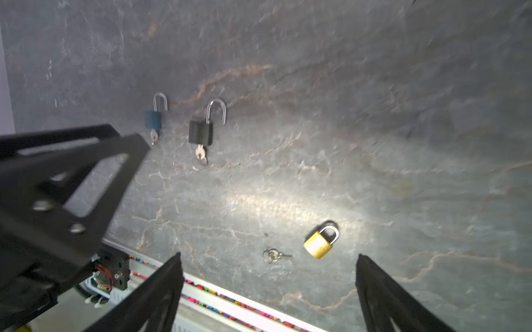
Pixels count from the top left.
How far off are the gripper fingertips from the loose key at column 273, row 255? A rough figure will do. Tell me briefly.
Something like 7 in.

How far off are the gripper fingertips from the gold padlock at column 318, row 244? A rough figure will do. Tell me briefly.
Something like 6 in.

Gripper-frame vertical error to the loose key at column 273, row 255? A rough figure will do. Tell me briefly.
You'd move 5 in down.

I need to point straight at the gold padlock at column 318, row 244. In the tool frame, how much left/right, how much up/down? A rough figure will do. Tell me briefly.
It's 2 in right and 4 in down.

